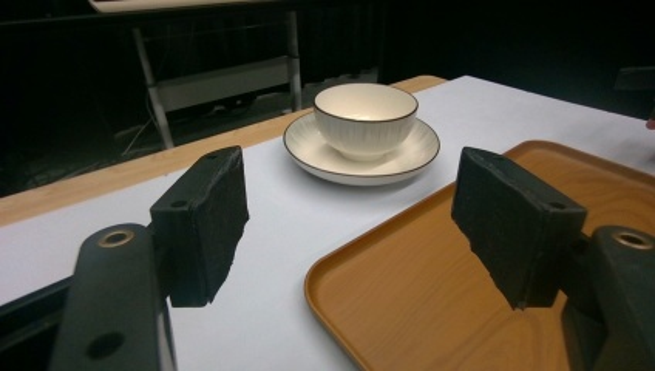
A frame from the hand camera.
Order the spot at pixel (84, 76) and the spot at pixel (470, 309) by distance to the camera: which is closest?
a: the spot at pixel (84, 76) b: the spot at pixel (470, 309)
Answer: b
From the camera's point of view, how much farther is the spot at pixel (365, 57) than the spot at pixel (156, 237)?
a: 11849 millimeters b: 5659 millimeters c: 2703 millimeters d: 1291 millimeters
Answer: c
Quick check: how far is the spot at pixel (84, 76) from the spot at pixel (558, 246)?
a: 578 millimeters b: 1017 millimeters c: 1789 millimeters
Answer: c
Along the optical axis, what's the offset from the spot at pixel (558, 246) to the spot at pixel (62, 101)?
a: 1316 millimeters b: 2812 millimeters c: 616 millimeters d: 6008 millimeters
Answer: a
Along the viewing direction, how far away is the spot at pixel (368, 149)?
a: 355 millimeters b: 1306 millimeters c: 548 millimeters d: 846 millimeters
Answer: a
